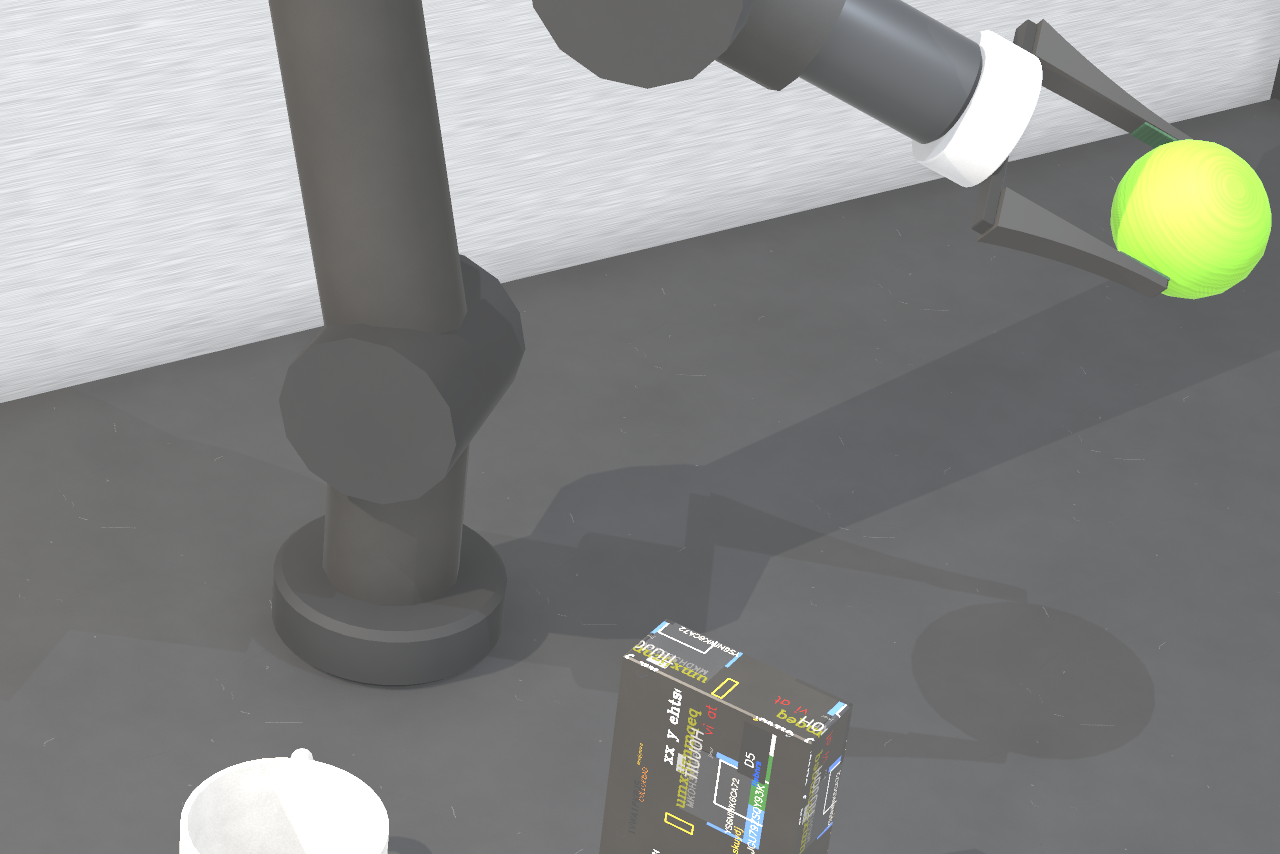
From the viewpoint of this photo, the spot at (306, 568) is 5.2 feet away.
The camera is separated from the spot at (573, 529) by 5.6 feet.
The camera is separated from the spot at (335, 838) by 4.6 feet.
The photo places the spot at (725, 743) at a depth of 4.3 feet.
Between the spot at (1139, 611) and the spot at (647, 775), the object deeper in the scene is the spot at (1139, 611).
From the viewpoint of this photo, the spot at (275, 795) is 4.5 feet away.
